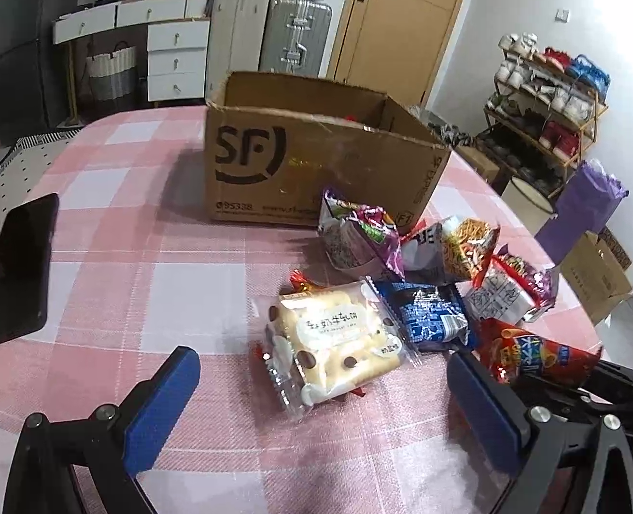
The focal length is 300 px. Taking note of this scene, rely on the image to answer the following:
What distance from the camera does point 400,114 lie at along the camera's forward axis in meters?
0.363

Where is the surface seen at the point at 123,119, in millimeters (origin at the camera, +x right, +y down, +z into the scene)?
(-379, -275, 455)

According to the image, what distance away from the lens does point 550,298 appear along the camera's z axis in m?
0.245

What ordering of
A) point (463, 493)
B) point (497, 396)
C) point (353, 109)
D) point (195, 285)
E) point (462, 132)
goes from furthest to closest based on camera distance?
point (462, 132)
point (353, 109)
point (195, 285)
point (463, 493)
point (497, 396)

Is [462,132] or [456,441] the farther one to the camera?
[462,132]

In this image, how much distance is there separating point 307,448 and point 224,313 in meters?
0.119

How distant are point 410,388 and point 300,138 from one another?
0.224 meters

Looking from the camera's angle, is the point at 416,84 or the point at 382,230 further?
the point at 416,84

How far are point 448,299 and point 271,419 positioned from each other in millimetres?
178

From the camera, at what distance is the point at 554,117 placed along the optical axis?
142.6 cm

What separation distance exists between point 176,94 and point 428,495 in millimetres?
2222

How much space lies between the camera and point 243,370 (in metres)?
0.196

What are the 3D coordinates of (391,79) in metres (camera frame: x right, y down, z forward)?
(0.736, -1.805, 2.583)

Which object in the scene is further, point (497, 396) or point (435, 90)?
point (435, 90)

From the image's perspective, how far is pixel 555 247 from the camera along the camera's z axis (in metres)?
1.542

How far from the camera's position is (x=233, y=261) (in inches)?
10.47

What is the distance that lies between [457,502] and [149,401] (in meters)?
0.213

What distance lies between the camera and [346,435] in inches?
6.94

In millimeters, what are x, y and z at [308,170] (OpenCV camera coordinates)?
(-7, -80, 269)

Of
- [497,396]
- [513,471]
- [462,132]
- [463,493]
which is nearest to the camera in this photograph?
[513,471]

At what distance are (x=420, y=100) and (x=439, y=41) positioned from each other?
28.78 inches

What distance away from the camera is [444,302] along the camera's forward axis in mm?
241

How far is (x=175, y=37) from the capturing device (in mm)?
1358
